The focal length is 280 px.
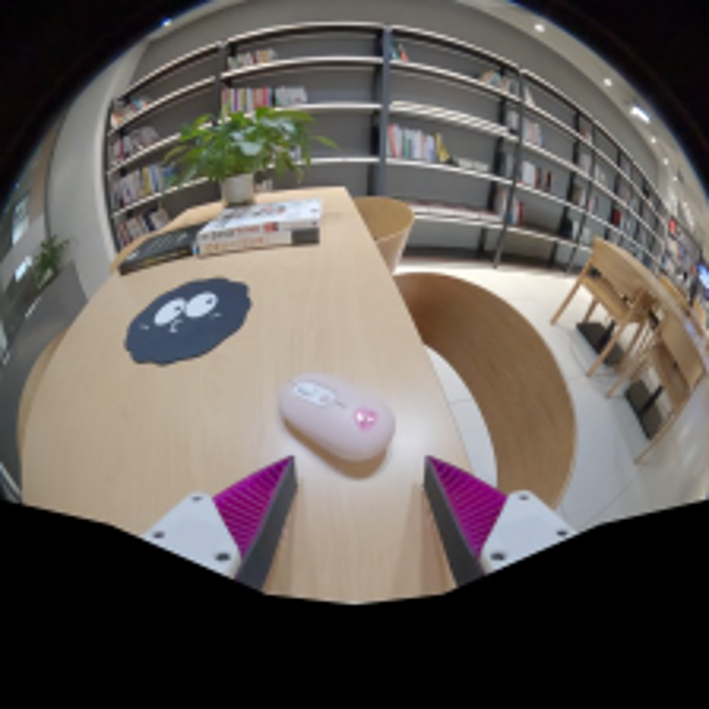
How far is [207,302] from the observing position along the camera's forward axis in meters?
0.368

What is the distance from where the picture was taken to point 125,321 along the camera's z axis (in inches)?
13.57

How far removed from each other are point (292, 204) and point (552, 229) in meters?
3.010

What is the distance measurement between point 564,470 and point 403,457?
191 millimetres

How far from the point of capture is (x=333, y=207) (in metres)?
0.737

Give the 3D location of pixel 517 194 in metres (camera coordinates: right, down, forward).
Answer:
(1.537, -1.506, 1.949)

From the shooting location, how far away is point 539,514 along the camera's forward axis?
0.074 metres

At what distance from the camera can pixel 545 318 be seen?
1.714m

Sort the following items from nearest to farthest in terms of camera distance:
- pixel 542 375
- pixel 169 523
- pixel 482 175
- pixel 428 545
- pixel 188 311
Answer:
pixel 169 523 → pixel 428 545 → pixel 542 375 → pixel 188 311 → pixel 482 175

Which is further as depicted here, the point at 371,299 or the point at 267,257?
the point at 267,257

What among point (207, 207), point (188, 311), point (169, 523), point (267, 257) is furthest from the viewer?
point (207, 207)

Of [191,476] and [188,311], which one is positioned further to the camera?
[188,311]

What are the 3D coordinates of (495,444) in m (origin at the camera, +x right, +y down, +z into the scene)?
(0.223, 0.145, 0.384)

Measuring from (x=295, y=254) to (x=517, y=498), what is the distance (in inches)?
19.56

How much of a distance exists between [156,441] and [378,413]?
0.700 ft

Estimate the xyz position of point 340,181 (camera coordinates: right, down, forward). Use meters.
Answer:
(-0.114, -1.307, 1.817)

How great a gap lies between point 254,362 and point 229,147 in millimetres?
574

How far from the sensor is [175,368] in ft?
0.900

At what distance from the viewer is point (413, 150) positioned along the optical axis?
1558 mm

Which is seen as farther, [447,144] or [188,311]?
[447,144]

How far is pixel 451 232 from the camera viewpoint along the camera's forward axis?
2244mm

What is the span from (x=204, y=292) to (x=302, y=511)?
1.178 feet

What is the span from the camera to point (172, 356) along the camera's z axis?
28.7 cm
